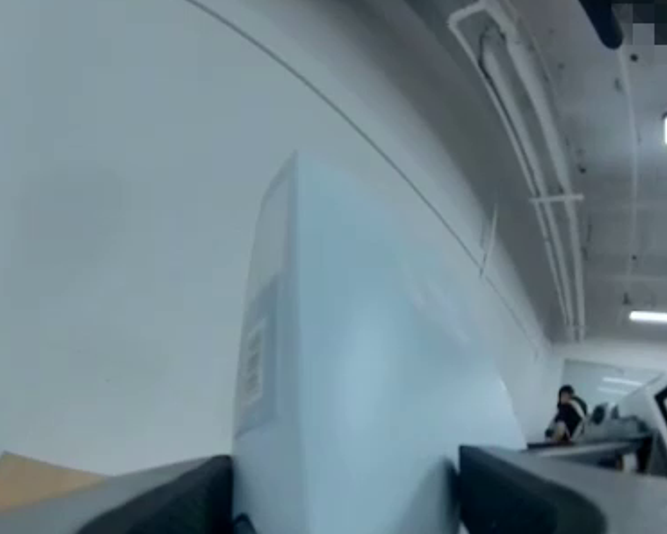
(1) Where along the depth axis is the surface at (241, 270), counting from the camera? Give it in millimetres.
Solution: The surface at (241, 270) sits about 790 mm away.
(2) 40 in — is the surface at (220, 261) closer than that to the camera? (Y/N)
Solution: Y.
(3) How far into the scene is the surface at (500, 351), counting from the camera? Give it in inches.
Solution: Close to 82 in.
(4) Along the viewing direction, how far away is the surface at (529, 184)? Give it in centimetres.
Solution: Depth: 166 cm.
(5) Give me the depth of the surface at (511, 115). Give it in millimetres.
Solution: Close to 1317 mm.
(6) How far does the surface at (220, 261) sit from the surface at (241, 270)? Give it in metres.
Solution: That's roughly 0.07 m.
